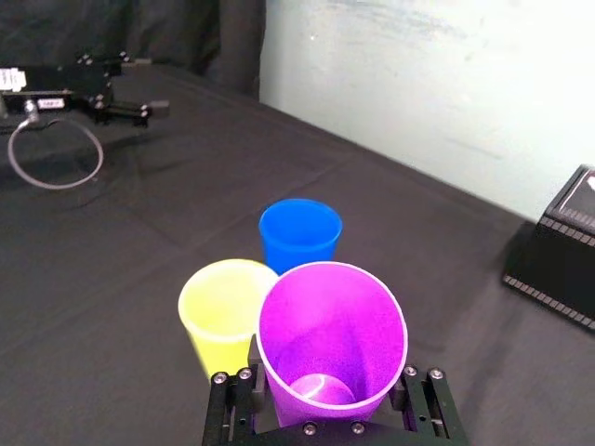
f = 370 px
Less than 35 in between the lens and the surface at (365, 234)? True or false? True.
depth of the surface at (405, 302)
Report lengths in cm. 34.3
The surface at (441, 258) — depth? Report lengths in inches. 15.6
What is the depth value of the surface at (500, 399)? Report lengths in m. 0.276
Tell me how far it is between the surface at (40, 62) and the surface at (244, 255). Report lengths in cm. 66.8
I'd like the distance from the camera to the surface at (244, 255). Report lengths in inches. 14.8
